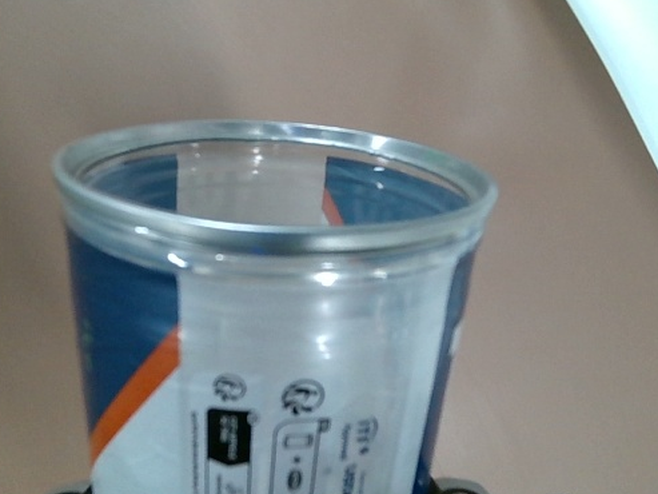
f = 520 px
Identify whichever of pixel x=489, y=194 and pixel x=550, y=346 lies farther from the camera.

Pixel x=550, y=346

farther from camera: pixel x=486, y=278 or pixel x=150, y=357?

Pixel x=486, y=278

checking depth order, pixel x=324, y=357 or pixel x=447, y=132 nearer the camera?

Pixel x=324, y=357

I want to know how far pixel x=127, y=343 is from the camera.

Approximately 8.8 cm

